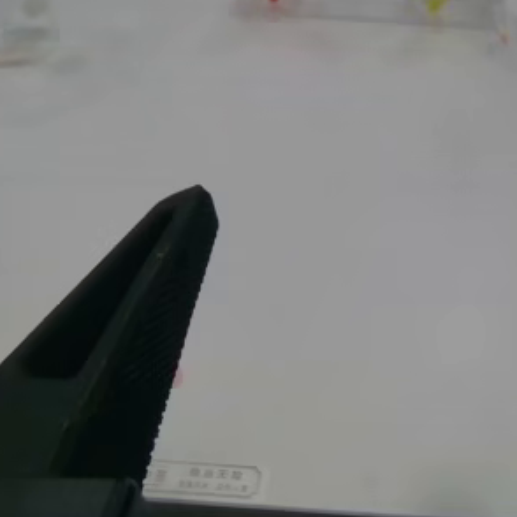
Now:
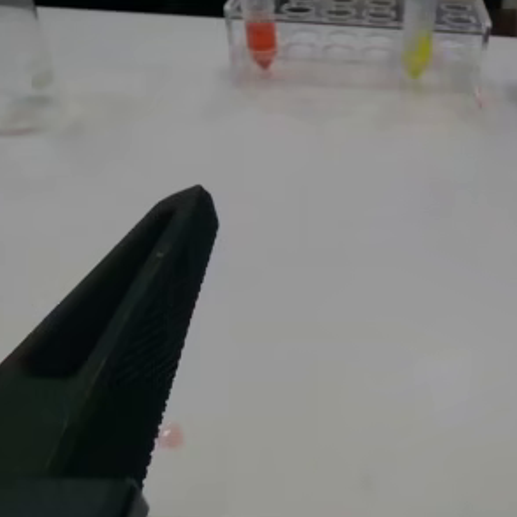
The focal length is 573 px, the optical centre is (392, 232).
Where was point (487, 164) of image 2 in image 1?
[512, 102]
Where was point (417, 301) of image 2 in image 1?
[436, 243]
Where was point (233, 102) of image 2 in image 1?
[239, 36]
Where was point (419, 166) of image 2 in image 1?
[438, 103]
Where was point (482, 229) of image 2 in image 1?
[506, 169]
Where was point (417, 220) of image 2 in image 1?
[436, 159]
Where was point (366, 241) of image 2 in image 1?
[381, 180]
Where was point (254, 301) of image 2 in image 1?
[259, 240]
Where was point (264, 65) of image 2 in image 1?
out of view
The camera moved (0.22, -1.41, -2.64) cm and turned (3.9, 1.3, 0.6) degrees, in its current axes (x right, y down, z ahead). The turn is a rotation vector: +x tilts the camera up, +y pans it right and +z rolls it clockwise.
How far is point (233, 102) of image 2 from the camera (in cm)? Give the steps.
In image 1: (239, 36)
Lens distortion: small
Without the rotation = (239, 36) rotated by (-3.9, -1.3, -0.6) degrees = (226, 79)
Parallax in y = 79 - 102 = -23 px
Pixels from centre = 79 - 232 = -153 px
Depth = (focal length · move down - pixels from centre · move ahead) / parallax = (573 · (-1.41) - (-153) · (-2.64)) / (-23) = (-807.93 - 403.92) / (-23) = -1211.85 / (-23) = 52.7 cm
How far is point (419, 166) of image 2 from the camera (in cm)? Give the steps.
In image 1: (438, 103)
Lens distortion: small
Without the rotation = (438, 103) rotated by (-3.9, -1.3, -0.6) degrees = (423, 143)
Parallax in y = 143 - 166 = -23 px
Pixels from centre = 143 - 232 = -89 px
Depth = (focal length · move down - pixels from centre · move ahead) / parallax = (573 · (-1.41) - (-89) · (-2.64)) / (-23) = (-807.93 - 234.96) / (-23) = -1042.89 / (-23) = 45.3 cm
